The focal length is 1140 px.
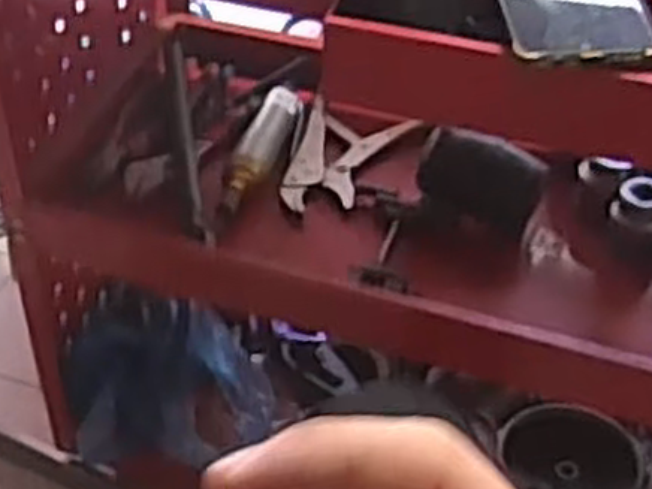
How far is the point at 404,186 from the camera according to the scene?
1049 mm

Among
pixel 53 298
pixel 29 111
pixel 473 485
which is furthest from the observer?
pixel 53 298

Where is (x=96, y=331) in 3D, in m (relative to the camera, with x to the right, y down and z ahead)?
(-0.235, 0.089, 1.147)

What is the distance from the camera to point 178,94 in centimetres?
111.5

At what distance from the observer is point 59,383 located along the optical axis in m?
1.125

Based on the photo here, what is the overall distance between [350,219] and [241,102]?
170 mm

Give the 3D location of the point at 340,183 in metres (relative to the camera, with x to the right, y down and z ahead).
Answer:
(0.012, -0.057, 1.057)

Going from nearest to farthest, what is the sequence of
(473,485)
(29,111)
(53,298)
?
(473,485), (29,111), (53,298)

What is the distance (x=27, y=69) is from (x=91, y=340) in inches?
12.42

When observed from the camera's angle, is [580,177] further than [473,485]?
Yes

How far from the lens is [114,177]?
1055mm

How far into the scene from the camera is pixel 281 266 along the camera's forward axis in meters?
0.969

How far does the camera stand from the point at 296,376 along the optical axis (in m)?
1.192

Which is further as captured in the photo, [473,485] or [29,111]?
[29,111]

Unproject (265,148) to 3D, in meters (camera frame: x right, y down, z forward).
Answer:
(-0.057, -0.089, 1.054)

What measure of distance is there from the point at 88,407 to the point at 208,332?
5.62 inches

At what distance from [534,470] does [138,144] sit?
0.485 metres

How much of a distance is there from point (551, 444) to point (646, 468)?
0.091m

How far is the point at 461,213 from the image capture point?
103.6 cm

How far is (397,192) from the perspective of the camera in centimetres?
105.0

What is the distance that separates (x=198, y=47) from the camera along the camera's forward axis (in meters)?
1.191

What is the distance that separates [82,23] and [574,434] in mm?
595
